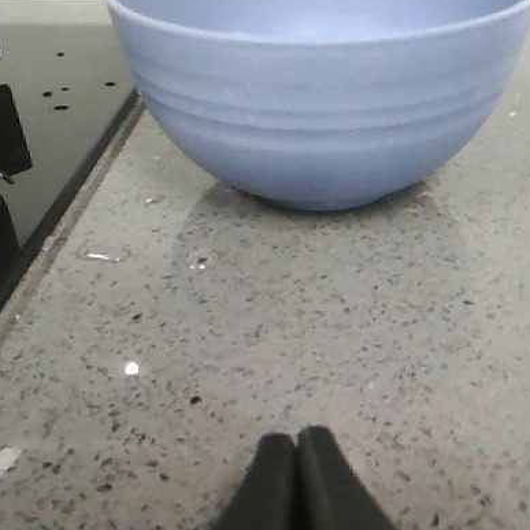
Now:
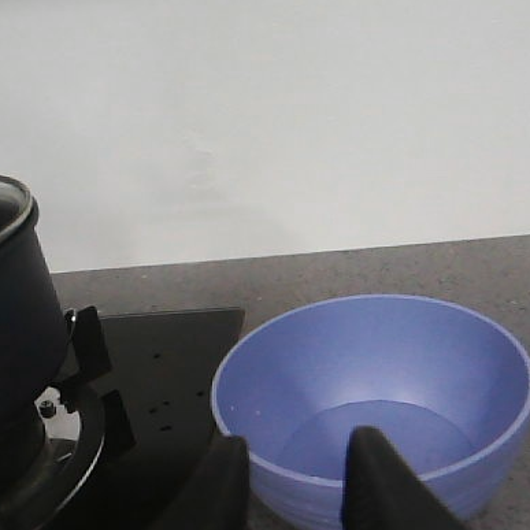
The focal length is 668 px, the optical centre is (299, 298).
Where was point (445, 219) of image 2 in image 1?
out of view
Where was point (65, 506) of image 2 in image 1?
out of view
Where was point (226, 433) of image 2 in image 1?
[121, 18]
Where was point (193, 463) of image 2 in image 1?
on the gripper
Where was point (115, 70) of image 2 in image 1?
out of view
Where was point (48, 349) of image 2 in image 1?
out of view
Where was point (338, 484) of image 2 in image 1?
[269, 42]
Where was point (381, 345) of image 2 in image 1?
[340, 28]
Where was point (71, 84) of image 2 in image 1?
out of view
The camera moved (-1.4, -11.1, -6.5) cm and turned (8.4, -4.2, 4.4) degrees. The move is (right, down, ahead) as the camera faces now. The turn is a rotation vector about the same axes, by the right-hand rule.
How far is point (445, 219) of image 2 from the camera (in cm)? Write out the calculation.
Match in image 1: out of view, so can't triangulate
Depth by eye ≈ 60.5 cm
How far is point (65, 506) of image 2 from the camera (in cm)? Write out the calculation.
Match in image 1: out of view, so can't triangulate
Depth by eye ≈ 35.4 cm
